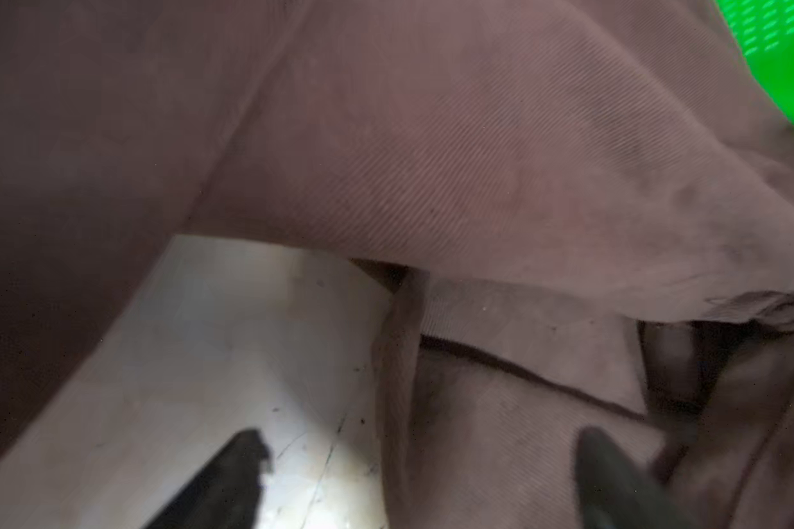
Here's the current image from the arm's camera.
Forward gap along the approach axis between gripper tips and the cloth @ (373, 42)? 4.2 centimeters
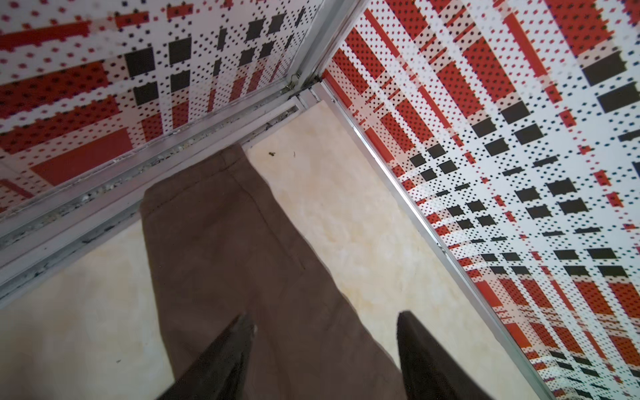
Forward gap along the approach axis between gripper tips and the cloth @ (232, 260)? 10.5 centimeters
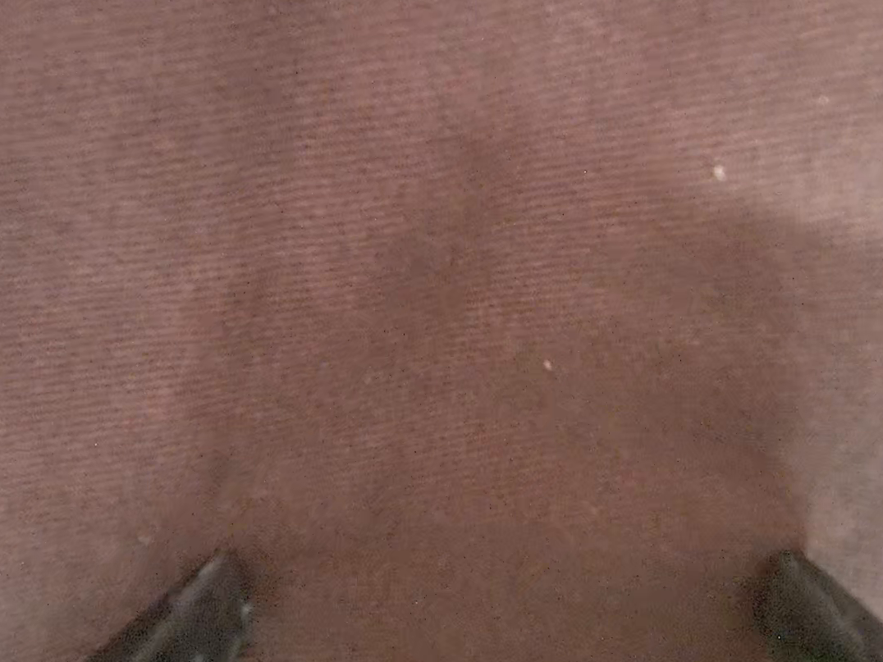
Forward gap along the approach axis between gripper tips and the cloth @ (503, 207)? 2.3 centimeters
